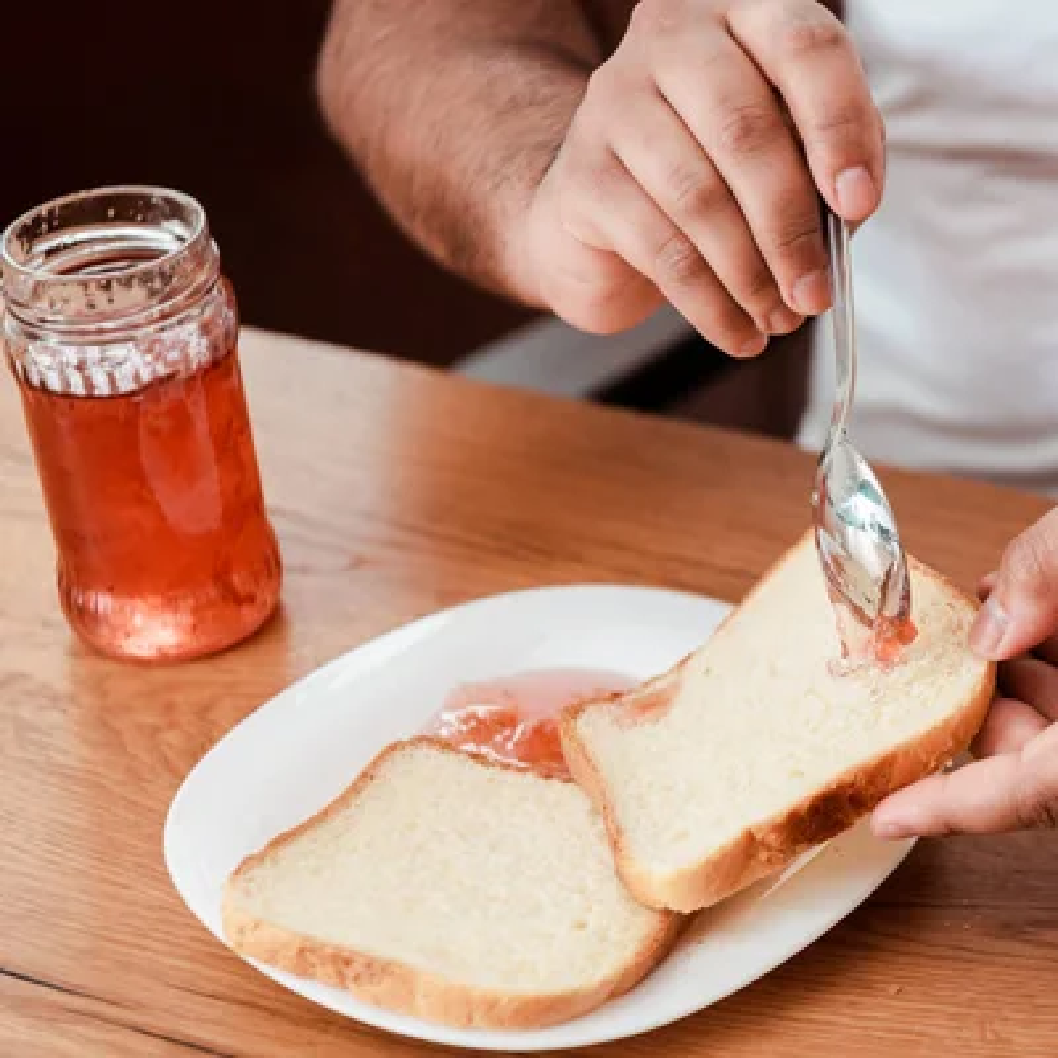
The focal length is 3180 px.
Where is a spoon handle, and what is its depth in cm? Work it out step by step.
Position in the image: (842, 318)
Edge pixels: (829, 207), (845, 432)
Size in the image = sqrt((845 - 829)**2 + (432 - 207)**2) = 226 px
True size ~ 6.0 cm
Depth = focal length * true size / size in the image = 3180 * 6.0 / 226 = 84.4 cm
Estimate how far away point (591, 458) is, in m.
1.020
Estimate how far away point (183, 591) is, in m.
0.918
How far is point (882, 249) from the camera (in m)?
1.128
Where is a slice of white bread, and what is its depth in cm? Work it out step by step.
Position in the image: (450, 897)
Edge pixels: (234, 876), (678, 919)
Size in the image = sqrt((678 - 234)**2 + (919 - 876)**2) = 446 px
True size ~ 11.3 cm
Depth = focal length * true size / size in the image = 3180 * 11.3 / 446 = 80.6 cm
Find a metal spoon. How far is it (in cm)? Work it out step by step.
Position in the image: (855, 495)
Edge pixels: (829, 210), (866, 649)
Size in the image = sqrt((866 - 829)**2 + (649 - 210)**2) = 441 px
True size ~ 11.8 cm
Depth = focal length * true size / size in the image = 3180 * 11.8 / 441 = 85.1 cm
